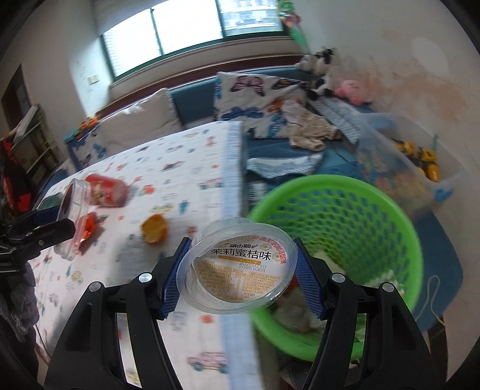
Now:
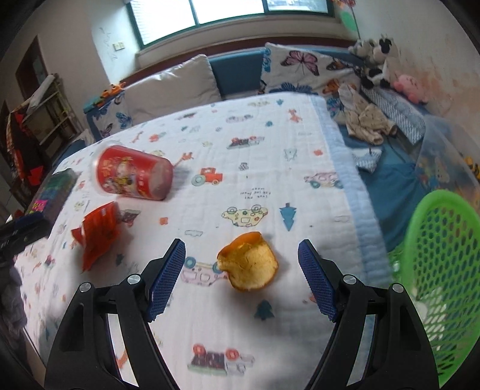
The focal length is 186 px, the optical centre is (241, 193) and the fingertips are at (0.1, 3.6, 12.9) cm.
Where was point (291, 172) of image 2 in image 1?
[194, 182]
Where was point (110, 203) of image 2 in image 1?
[92, 212]
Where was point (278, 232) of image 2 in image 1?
[175, 216]
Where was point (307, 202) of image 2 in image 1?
[197, 198]
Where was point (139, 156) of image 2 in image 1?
[106, 179]
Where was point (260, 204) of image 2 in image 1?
[170, 202]
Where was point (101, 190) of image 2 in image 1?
[86, 204]
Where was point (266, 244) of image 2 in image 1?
[167, 222]
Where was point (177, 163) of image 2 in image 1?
[131, 183]
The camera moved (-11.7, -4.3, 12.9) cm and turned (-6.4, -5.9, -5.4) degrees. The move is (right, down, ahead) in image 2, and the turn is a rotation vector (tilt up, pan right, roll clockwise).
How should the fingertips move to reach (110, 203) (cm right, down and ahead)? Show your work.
In image 1: (92, 212)
Lens distortion: large, but it mostly cancels out here
Corrected for the turn = (92, 212) rotated by (6.4, 5.9, 5.4) degrees = (121, 178)
Parallax in y = 178 - 203 = -25 px
Pixels from centre = 178 - 193 = -15 px
Depth = (focal length * move down - pixels from centre * move ahead) / parallax = (186 * (-4.3) - (-15) * 12.9) / (-25) = (-799.8 - (-193.5)) / (-25) = -606.3 / (-25) = 24.3 cm
Right of the camera ≈ -21.0 cm
Down from the camera ≈ 1.6 cm
From the fingertips = (right, down, depth) - fingertips = (-21.0, 1.6, 24.3) - (0.1, 3.6, 12.9) = (-21.1, -2.0, 11.4) cm
Between the fingers? no
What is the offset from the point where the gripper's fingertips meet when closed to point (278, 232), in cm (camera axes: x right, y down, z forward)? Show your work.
In image 1: (175, 216)
Lens distortion: too large to triangulate
Depth ≈ 18.0 cm
Right of the camera = (x - centre x) * depth / focal length = (278 - 241) * 18.0 / 186 = 3.6 cm
Down from the camera = (y - centre y) * depth / focal length = (232 - 193) * 18.0 / 186 = 3.8 cm
From the fingertips = (right, down, depth) - fingertips = (3.6, 3.8, 18.0) - (0.1, 3.6, 12.9) = (3.5, 0.2, 5.1) cm
Between the fingers? no
